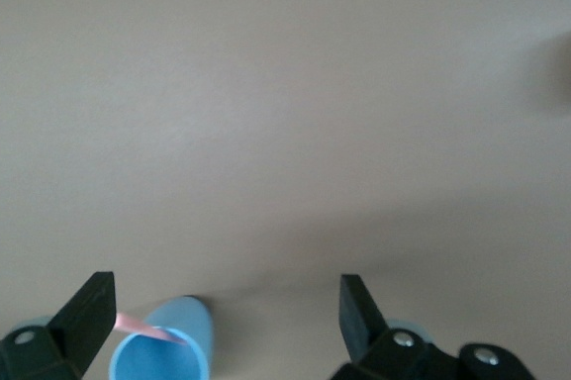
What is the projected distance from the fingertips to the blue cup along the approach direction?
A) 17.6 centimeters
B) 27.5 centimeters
A) 17.6 centimeters
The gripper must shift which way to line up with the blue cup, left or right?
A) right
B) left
B) left
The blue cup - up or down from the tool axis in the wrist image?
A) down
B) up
A) down
